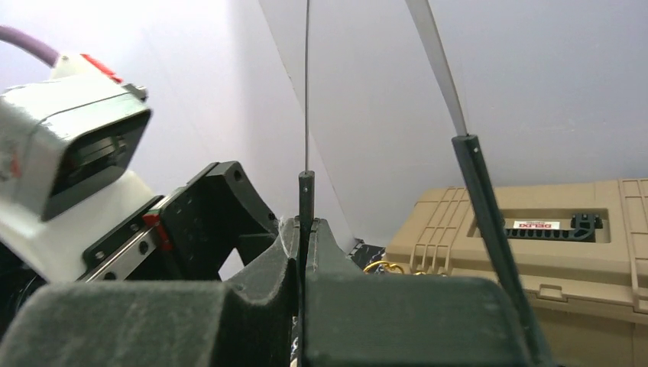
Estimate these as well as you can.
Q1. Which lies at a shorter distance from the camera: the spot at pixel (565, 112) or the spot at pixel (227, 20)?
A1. spot at pixel (565, 112)

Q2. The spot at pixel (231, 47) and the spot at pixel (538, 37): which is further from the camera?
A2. spot at pixel (231, 47)

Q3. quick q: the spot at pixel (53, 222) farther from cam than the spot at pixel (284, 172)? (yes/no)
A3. no

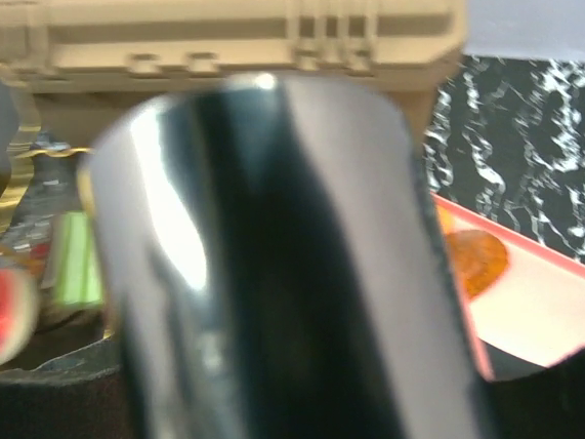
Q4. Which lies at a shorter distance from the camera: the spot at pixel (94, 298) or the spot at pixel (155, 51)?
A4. spot at pixel (94, 298)

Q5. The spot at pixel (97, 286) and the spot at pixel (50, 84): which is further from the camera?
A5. spot at pixel (50, 84)

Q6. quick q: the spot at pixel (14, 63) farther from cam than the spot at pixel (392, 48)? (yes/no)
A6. yes

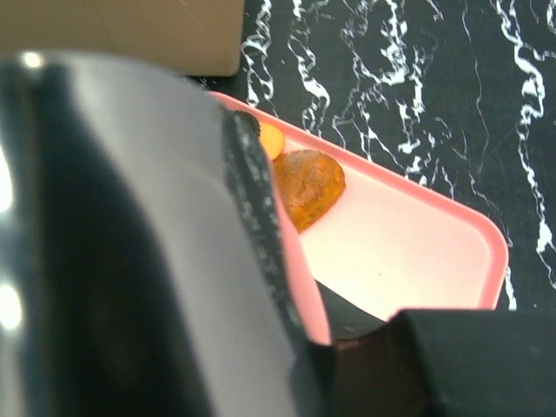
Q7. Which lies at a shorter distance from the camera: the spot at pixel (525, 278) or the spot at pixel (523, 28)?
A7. spot at pixel (525, 278)

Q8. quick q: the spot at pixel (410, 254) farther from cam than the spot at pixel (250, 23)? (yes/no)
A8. no

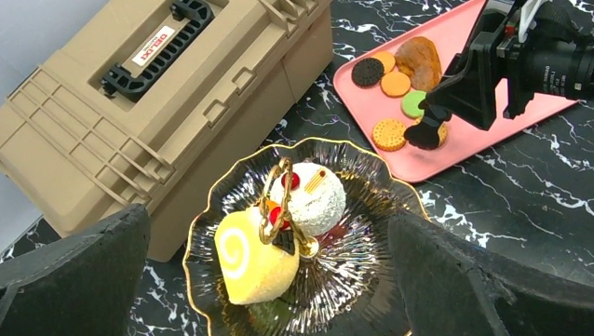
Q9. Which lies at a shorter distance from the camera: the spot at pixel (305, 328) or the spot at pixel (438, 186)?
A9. spot at pixel (305, 328)

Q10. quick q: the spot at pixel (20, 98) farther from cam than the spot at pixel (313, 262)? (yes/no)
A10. yes

